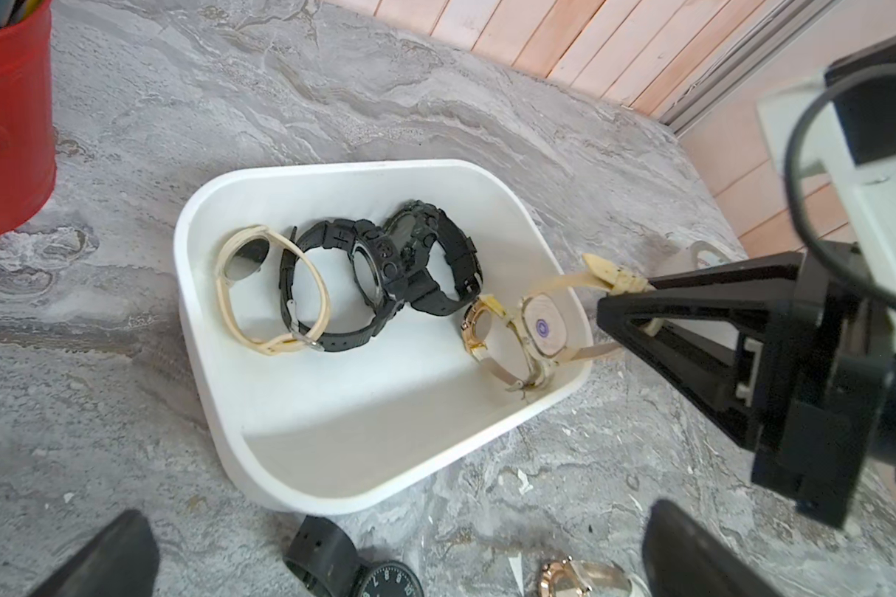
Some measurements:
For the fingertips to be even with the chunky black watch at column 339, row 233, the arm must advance 0.213 m.
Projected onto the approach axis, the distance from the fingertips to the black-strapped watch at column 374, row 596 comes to 0.078 m.
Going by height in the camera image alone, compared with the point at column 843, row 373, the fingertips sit lower.
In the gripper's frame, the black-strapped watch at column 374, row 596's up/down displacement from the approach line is 0.158 m down.
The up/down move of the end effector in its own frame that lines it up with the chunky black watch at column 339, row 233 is 0.044 m down.
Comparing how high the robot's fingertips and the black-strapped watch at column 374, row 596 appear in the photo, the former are higher.
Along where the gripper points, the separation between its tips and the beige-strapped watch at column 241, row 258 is 0.188 m.
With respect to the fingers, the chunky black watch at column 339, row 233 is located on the left.
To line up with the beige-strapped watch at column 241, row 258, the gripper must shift left.
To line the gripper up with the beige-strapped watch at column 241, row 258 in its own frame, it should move 0.090 m left and 0.047 m down.
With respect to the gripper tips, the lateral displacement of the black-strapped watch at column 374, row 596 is 0.011 m left.
